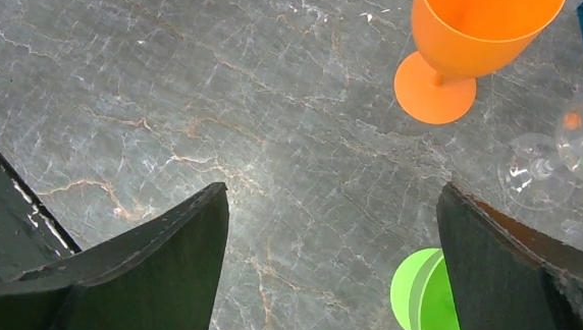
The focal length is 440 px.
The camera is separated from the surface at (431, 38) by 25.3 centimetres.
From the lens, the surface at (270, 307) is about 36.8 centimetres away.
In this image, the depth of the surface at (375, 0) is roughly 41.4 centimetres.
The image puts the surface at (370, 51) at a depth of 40.3 centimetres.
